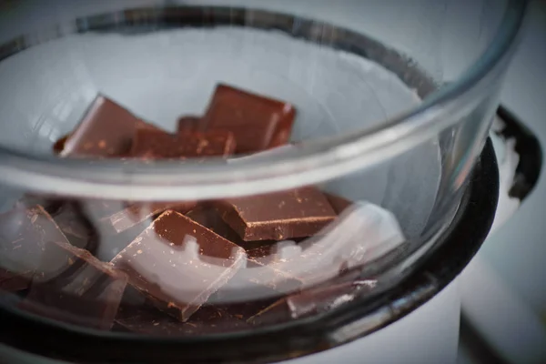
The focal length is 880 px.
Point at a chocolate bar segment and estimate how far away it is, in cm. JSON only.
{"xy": [179, 264], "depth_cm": 23.2}
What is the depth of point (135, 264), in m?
0.236
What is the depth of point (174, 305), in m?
0.229
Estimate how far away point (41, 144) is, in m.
0.307
